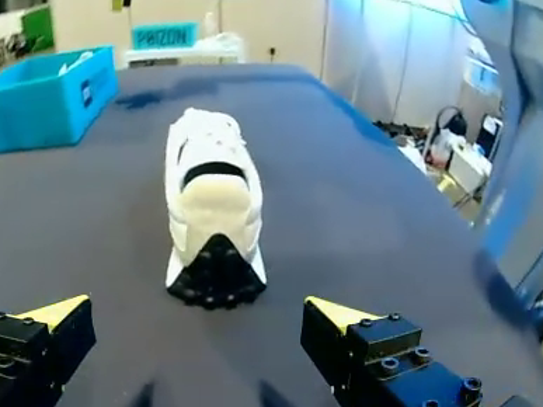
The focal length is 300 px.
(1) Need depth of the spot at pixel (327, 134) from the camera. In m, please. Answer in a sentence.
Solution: Looking through the camera, the spot at pixel (327, 134) is about 0.59m away.
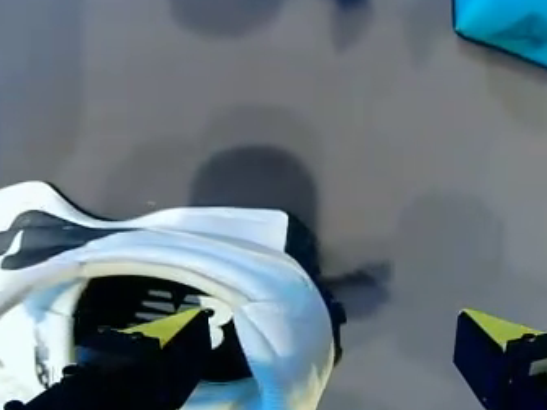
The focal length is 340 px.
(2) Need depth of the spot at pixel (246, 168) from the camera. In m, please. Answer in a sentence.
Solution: Looking through the camera, the spot at pixel (246, 168) is about 0.19m away.
